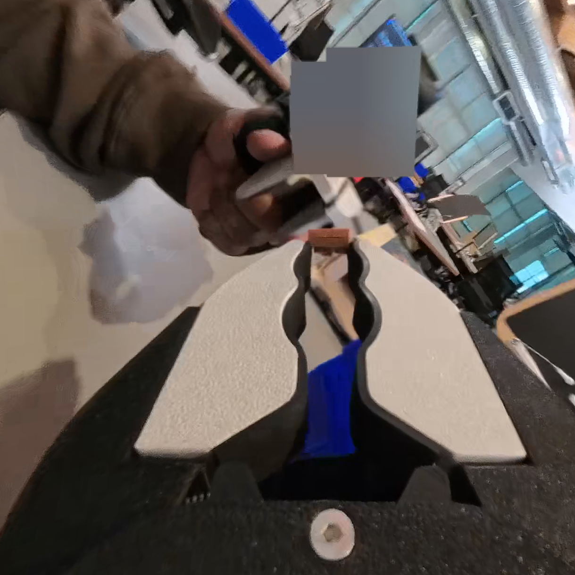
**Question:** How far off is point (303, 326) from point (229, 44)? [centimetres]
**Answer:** Somewhere around 201.7 centimetres.

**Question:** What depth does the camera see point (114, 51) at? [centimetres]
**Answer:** 28.3 centimetres or so.

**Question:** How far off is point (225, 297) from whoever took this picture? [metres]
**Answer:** It's 0.101 metres away.

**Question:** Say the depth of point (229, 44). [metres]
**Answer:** That's 1.753 metres.

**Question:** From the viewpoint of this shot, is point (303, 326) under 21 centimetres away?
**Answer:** yes

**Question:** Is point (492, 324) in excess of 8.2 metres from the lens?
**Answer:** no

